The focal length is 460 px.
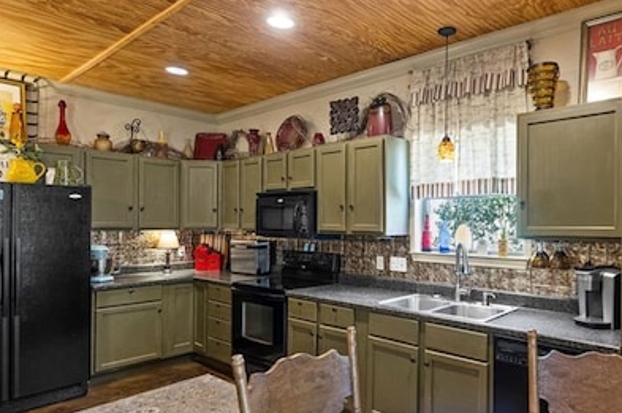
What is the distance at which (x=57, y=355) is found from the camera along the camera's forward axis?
156 inches

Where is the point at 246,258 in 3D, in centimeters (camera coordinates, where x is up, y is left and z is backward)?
(-55, 64, -491)

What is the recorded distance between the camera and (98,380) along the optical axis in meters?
4.37

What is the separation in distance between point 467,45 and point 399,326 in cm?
201

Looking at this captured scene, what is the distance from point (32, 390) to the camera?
12.6ft

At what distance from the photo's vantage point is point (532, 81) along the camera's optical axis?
263 cm

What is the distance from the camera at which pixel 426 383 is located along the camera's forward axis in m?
2.65

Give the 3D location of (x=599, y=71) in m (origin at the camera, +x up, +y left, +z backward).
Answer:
(0.79, -1.69, -2.49)

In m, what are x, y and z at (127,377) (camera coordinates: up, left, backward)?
(-1.58, 1.65, -4.48)

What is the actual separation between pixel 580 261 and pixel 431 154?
1.35 meters

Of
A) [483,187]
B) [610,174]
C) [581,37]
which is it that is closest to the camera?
[610,174]

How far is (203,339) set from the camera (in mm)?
4697

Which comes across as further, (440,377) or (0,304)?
(0,304)

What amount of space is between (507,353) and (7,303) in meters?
3.58

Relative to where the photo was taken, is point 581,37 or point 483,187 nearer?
point 581,37

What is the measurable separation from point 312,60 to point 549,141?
202 cm

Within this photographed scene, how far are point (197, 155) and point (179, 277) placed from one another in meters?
1.48

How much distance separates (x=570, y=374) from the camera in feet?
4.55

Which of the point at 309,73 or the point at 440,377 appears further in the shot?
the point at 309,73

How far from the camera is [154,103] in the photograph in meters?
5.40

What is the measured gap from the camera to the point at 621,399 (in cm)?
129

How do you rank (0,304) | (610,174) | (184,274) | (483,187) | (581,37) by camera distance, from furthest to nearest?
1. (184,274)
2. (0,304)
3. (483,187)
4. (581,37)
5. (610,174)

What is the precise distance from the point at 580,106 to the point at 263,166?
10.0 feet
